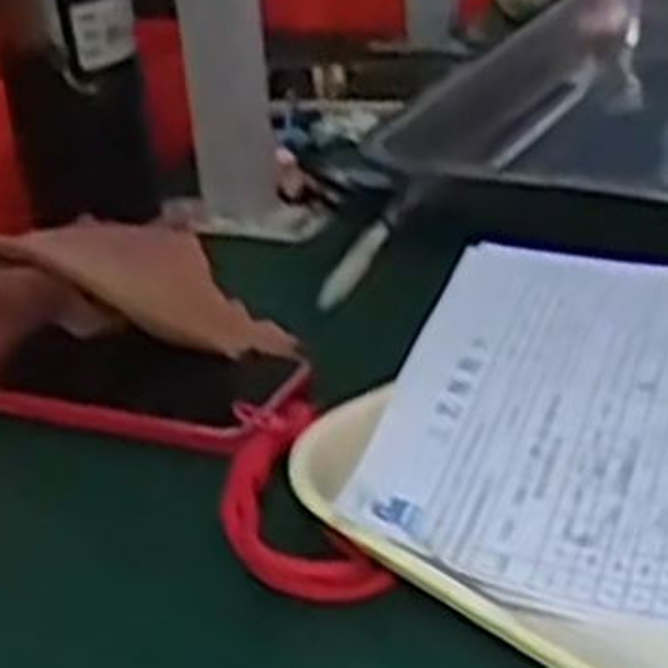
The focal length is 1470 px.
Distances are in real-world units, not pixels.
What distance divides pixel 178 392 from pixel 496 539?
20.5 centimetres

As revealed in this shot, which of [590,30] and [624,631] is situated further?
[590,30]

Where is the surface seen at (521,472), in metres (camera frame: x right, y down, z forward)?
(0.064, 0.047, 0.500)

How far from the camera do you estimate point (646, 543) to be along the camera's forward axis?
0.469 metres

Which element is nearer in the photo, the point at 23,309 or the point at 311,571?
the point at 311,571

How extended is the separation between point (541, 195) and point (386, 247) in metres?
0.080

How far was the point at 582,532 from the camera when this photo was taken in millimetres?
473

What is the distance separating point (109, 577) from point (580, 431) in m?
0.177

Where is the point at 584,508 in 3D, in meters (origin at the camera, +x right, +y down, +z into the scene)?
(0.083, 0.058, 0.482)

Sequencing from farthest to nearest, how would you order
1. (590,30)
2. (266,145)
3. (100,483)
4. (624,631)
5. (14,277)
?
(590,30) → (266,145) → (14,277) → (100,483) → (624,631)

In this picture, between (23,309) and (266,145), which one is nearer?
(23,309)

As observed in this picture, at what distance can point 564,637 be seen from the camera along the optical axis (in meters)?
0.423

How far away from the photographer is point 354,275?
2.179ft

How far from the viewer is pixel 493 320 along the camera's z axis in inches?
22.61

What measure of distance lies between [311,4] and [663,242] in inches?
20.79

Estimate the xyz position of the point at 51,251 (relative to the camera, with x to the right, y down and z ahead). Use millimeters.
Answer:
(-119, -34, 624)

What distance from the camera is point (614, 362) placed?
544 millimetres

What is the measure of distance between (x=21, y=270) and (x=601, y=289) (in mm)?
240

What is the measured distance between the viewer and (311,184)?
2.510ft

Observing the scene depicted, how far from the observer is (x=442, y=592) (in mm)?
441

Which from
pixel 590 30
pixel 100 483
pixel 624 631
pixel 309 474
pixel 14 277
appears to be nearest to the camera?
pixel 624 631

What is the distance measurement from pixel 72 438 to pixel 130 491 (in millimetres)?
47

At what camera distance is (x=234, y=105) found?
722 mm
